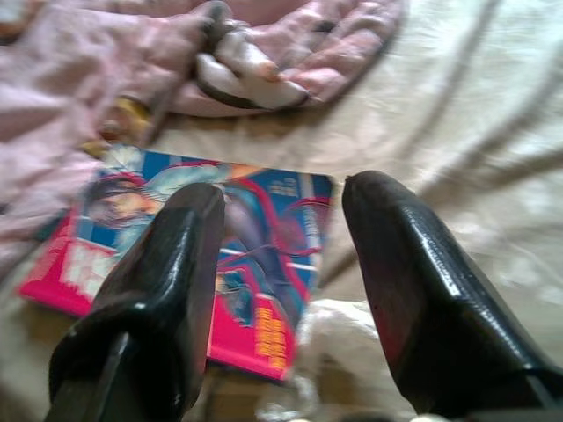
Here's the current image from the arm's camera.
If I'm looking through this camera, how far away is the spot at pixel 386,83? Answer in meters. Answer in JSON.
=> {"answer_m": 0.360}
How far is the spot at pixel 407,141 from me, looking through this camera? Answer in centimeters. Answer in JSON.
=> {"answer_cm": 31.2}
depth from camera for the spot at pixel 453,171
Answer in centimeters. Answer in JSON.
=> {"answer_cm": 28.5}
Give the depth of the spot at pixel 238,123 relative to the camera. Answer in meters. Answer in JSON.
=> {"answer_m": 0.346}
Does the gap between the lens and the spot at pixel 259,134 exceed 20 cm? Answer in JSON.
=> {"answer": true}
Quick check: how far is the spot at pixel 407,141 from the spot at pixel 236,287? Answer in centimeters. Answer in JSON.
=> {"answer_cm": 19.6}
